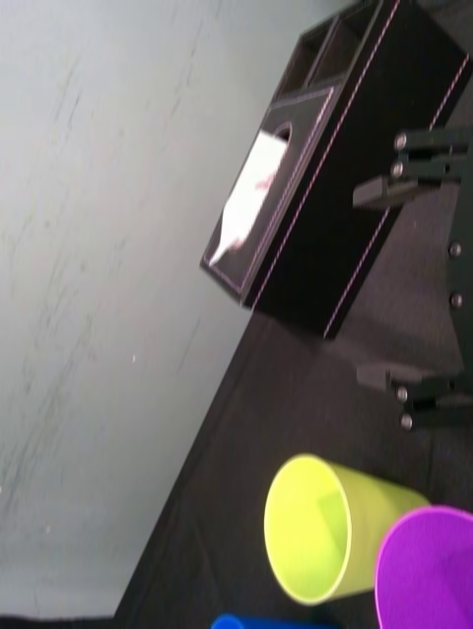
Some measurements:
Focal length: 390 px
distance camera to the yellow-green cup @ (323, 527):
220 millimetres
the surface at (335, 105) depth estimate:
262 millimetres
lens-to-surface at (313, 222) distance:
288 millimetres
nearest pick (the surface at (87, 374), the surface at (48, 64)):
the surface at (48, 64)
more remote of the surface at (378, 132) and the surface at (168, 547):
the surface at (168, 547)
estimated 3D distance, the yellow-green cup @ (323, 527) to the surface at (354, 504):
62 millimetres
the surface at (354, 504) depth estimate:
171 millimetres
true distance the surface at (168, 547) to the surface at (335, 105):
498 millimetres
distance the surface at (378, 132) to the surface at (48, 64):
483 millimetres
